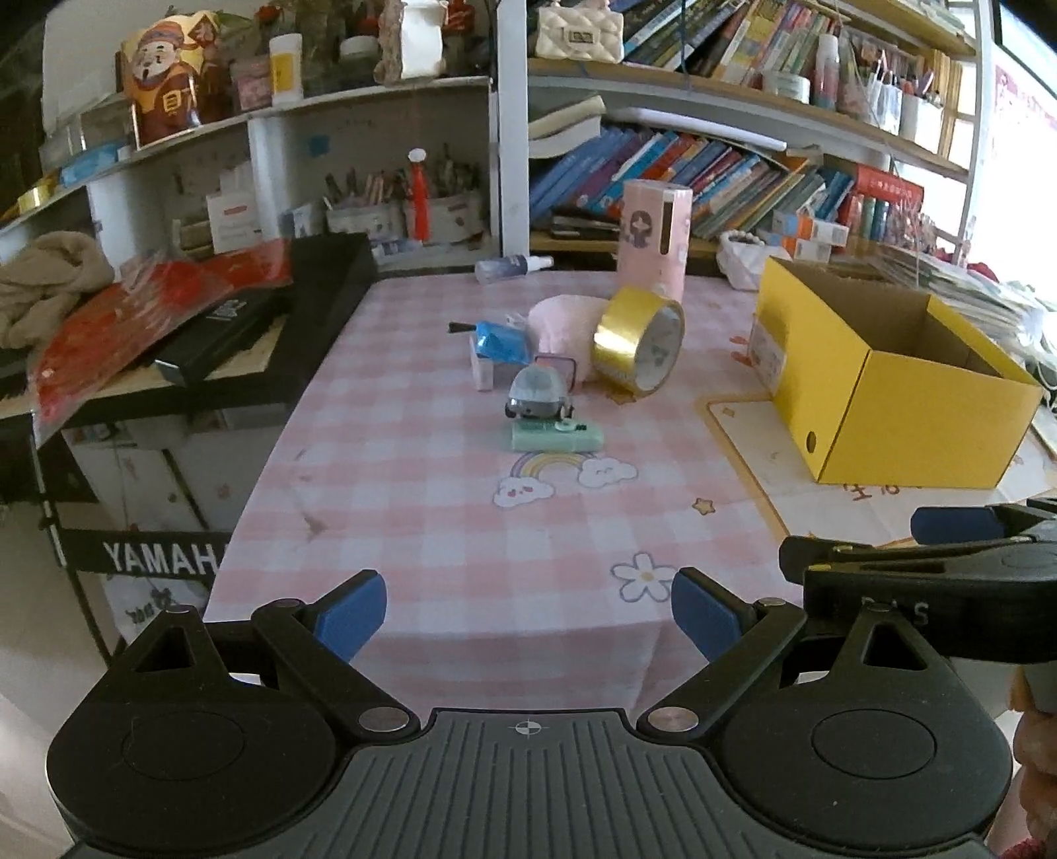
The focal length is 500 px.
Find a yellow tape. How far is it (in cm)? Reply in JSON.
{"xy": [640, 332], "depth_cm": 38.6}
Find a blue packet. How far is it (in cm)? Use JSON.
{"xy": [501, 344], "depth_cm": 42.3}
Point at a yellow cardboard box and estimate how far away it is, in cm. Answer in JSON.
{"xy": [886, 389], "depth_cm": 28.5}
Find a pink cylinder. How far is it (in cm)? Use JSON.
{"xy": [655, 216], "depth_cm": 49.9}
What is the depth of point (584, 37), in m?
0.51
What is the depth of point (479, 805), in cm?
4.5
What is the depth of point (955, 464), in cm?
31.7
